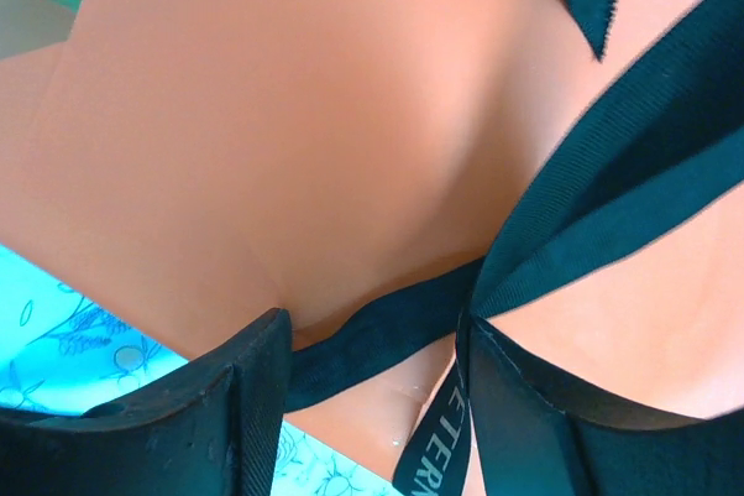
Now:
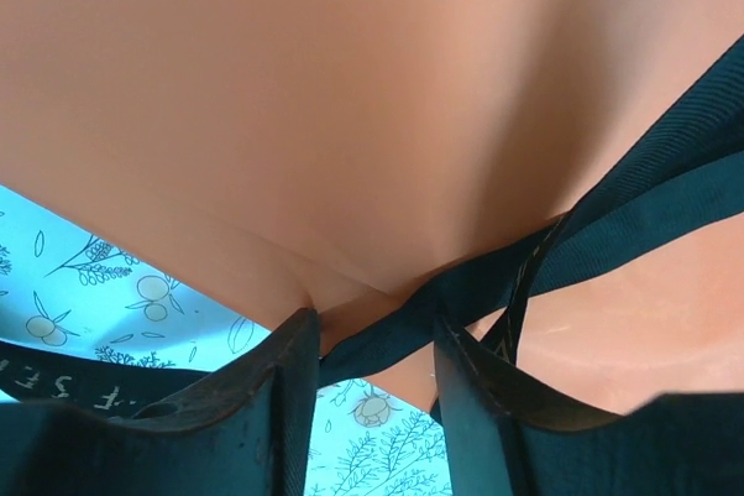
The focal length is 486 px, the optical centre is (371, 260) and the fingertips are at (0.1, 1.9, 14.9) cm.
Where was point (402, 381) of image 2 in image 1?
[361, 446]
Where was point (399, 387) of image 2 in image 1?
[359, 453]
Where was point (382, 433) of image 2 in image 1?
out of view
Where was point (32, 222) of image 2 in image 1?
[25, 290]
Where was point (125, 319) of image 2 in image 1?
[96, 390]
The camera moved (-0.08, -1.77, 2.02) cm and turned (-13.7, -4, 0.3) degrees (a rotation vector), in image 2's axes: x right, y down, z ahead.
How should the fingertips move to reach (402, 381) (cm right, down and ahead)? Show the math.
Match in image 1: (361, 446)
Lens distortion: small
With the camera's turn undone = (361, 446) rotated by (13.7, 4, -0.3) degrees = (395, 322)
Parallax in y = 322 - 381 = -59 px
Pixels from centre = 322 - 260 = 62 px
Depth = (focal length * move down - pixels from centre * move ahead) / parallax = (486 * (-1.77) - 62 * 2.02) / (-59) = (-860.22 - 125.24) / (-59) = -985.46 / (-59) = 16.7 cm
Right of the camera = (x - centre x) * depth / focal length = (402 - 371) * 16.7 / 486 = 1.1 cm
Down from the camera = (y - centre y) * depth / focal length = (381 - 260) * 16.7 / 486 = 4.2 cm
Offset = (right, down, depth) - fingertips = (1.1, 4.2, 16.7) - (0.1, 1.9, 14.9) = (1.0, 2.3, 1.8) cm
Is that point where the fingertips would close? no
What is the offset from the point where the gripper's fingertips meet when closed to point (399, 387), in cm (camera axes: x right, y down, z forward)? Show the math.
Match in image 1: (359, 453)
Lens distortion: small
With the camera's turn undone = (359, 453) rotated by (13.7, 4, -0.3) degrees = (393, 328)
Parallax in y = 328 - 387 = -59 px
Pixels from centre = 328 - 260 = 68 px
Depth = (focal length * move down - pixels from centre * move ahead) / parallax = (486 * (-1.77) - 68 * 2.02) / (-59) = (-860.22 - 137.36) / (-59) = -997.58 / (-59) = 16.9 cm
Right of the camera = (x - centre x) * depth / focal length = (399 - 371) * 16.9 / 486 = 1.0 cm
Down from the camera = (y - centre y) * depth / focal length = (387 - 260) * 16.9 / 486 = 4.4 cm
Offset = (right, down, depth) - fingertips = (1.0, 4.4, 16.9) - (0.1, 1.9, 14.9) = (0.9, 2.5, 2.0) cm
Is that point where the fingertips would close? no
